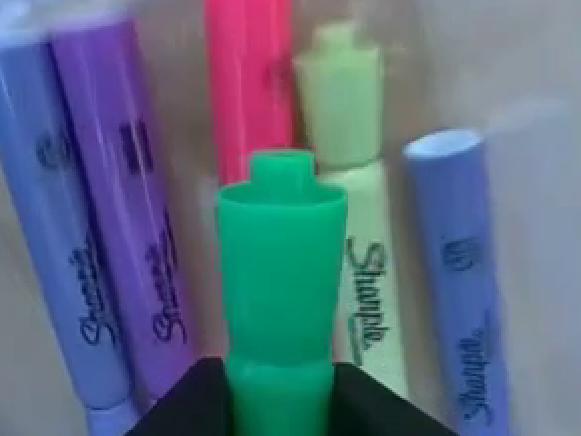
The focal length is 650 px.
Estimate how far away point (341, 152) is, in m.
0.142
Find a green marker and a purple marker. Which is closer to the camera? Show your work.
Green marker: at (281, 212), depth ≈ 8.3 cm
Purple marker: at (444, 156), depth ≈ 14.5 cm
Compare the depths: 8.3 < 14.5
Closer: green marker
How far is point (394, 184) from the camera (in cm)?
16.4
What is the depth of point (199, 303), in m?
0.186
